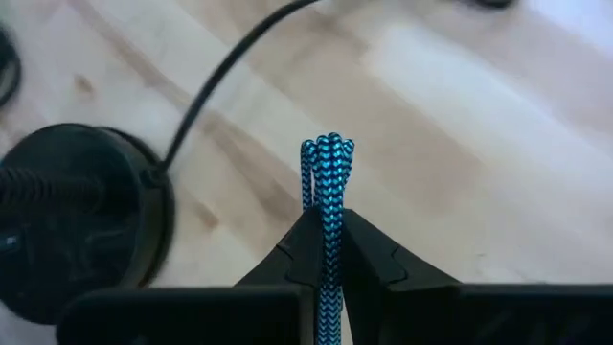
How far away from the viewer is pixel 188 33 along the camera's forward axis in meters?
0.23

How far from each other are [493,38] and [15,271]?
32.3 centimetres

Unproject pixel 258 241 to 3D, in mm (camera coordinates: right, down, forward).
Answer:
(-29, 44, 196)

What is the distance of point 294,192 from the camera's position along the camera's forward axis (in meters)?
0.20

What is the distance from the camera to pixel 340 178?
9.7 centimetres

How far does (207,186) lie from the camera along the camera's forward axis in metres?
0.21

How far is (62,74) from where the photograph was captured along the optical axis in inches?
9.56

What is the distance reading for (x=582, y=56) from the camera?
0.17 metres

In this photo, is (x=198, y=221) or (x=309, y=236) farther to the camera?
(x=198, y=221)

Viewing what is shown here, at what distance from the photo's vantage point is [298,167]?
0.644 ft

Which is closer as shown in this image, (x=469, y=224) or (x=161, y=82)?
(x=469, y=224)

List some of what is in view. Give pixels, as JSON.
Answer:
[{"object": "teal braided cord", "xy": [328, 192]}]

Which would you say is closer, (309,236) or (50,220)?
(309,236)

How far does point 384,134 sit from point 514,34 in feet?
0.31

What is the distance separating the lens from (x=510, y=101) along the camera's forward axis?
0.18m

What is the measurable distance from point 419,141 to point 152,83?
189 mm

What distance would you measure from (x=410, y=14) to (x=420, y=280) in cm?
18.4

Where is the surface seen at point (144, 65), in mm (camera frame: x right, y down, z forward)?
(-119, -77, 229)
